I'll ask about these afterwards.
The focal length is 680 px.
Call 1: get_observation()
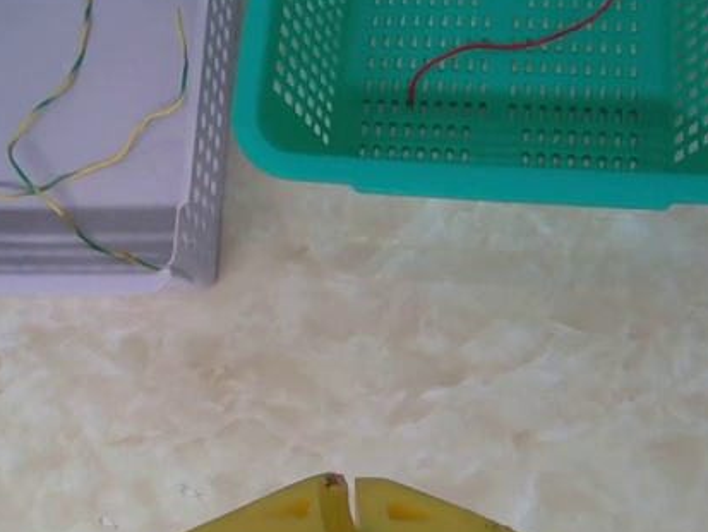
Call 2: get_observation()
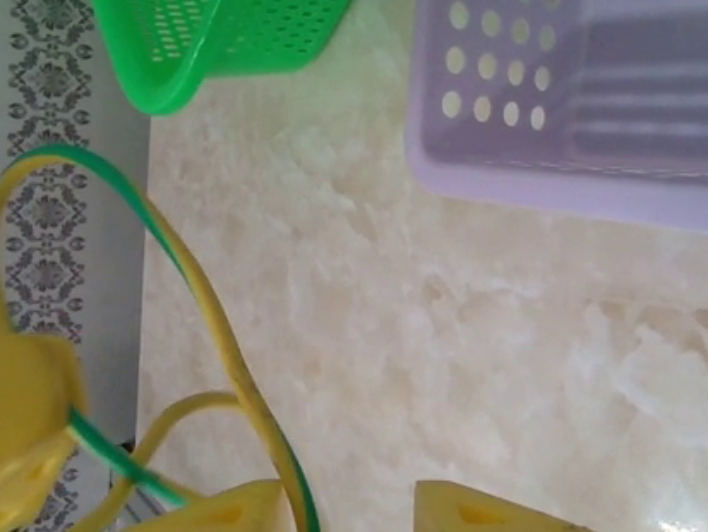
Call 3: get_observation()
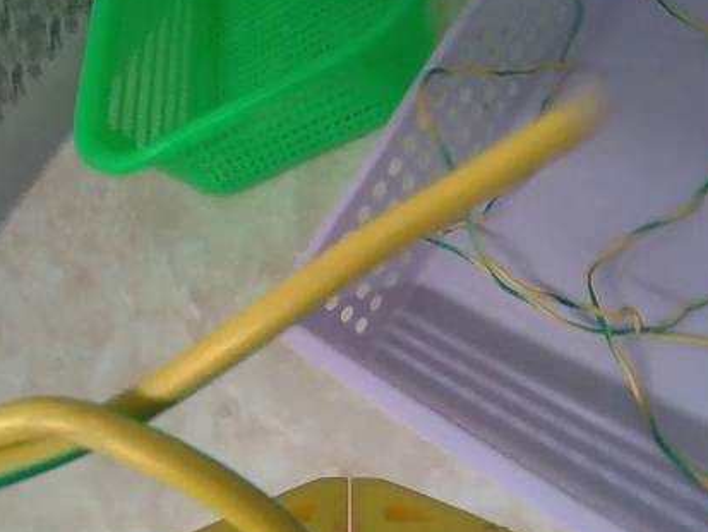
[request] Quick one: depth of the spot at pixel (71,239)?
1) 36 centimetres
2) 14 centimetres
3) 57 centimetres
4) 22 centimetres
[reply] 3) 57 centimetres
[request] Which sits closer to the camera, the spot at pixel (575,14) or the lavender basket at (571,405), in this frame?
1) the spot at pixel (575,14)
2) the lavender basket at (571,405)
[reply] 2) the lavender basket at (571,405)
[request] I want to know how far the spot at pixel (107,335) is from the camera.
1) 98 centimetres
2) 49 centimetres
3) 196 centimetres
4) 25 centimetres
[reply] 2) 49 centimetres
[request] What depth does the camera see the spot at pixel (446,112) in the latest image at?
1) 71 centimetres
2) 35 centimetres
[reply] 2) 35 centimetres
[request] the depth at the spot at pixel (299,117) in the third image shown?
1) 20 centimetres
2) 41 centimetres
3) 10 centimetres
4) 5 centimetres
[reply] 2) 41 centimetres
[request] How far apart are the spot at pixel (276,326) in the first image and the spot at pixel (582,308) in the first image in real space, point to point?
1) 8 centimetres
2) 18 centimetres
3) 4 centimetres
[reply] 2) 18 centimetres
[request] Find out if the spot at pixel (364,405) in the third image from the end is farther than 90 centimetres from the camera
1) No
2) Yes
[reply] 1) No
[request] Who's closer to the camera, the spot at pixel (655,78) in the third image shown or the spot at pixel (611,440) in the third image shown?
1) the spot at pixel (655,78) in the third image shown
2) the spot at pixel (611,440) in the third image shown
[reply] 2) the spot at pixel (611,440) in the third image shown
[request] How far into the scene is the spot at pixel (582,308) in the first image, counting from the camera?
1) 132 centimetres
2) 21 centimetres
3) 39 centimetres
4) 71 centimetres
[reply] 3) 39 centimetres
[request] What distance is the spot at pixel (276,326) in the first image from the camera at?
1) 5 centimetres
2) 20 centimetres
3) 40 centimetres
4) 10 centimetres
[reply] 3) 40 centimetres
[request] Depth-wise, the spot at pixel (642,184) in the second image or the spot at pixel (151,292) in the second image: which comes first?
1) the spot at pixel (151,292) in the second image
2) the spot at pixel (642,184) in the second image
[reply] 2) the spot at pixel (642,184) in the second image
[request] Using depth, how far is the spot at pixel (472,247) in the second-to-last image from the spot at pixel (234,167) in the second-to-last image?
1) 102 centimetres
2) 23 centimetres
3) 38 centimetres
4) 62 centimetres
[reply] 2) 23 centimetres
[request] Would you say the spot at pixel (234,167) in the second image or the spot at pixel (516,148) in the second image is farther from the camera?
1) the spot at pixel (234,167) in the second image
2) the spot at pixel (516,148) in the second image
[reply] 1) the spot at pixel (234,167) in the second image
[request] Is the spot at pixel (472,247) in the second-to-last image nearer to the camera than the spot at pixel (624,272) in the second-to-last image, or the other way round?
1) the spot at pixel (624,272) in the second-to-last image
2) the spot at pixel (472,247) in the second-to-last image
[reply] 1) the spot at pixel (624,272) in the second-to-last image
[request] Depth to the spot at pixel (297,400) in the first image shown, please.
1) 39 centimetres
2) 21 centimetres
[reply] 1) 39 centimetres
